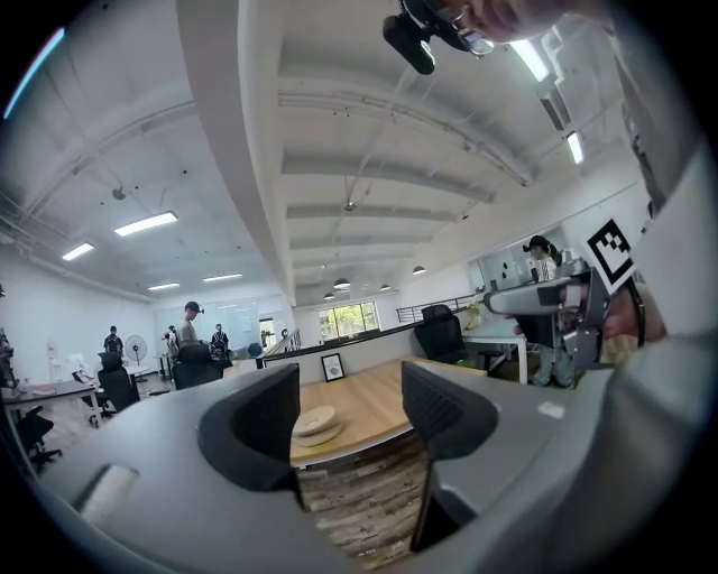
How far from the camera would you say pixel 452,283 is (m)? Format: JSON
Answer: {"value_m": 6.02}
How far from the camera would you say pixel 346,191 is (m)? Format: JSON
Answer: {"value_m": 3.47}
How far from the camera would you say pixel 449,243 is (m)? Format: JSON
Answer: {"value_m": 5.96}
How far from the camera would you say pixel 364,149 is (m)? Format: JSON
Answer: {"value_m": 2.37}
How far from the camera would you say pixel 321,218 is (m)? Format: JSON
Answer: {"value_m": 3.98}
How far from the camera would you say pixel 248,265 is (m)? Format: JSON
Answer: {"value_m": 5.34}
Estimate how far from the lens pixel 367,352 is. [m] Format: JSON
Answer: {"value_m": 1.41}
